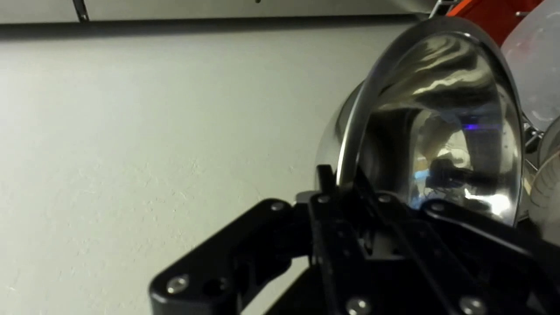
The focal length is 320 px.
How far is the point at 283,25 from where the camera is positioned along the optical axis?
3.078 feet

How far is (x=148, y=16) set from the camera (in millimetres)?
770

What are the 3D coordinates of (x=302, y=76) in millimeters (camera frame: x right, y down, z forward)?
(50, -200, 788)

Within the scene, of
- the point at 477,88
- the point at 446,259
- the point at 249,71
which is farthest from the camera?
the point at 249,71

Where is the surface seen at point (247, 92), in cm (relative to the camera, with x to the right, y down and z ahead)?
(-7.6, -14.7, 71.8)

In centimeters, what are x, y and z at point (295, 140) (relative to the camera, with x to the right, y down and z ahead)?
(2.9, -3.6, 66.0)

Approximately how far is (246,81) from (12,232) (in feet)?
1.651

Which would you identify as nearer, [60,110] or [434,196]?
[434,196]

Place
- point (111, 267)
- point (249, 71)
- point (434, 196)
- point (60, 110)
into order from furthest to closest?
point (249, 71)
point (60, 110)
point (111, 267)
point (434, 196)

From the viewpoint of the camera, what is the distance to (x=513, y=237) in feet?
0.341

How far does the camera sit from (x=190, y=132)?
62.3 centimetres

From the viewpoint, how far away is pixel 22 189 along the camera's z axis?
505mm

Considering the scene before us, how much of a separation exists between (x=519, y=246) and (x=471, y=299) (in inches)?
1.69

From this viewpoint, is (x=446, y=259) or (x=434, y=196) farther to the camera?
(x=434, y=196)

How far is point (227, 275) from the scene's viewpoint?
0.293ft

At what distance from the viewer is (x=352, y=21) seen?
3.364 feet

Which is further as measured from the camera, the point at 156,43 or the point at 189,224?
the point at 156,43

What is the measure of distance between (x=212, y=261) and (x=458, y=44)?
17.8cm

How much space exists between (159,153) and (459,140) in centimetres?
49.7

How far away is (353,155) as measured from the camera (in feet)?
0.490

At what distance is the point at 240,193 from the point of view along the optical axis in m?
0.566

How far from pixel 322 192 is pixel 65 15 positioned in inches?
33.13

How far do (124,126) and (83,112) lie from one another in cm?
8.5
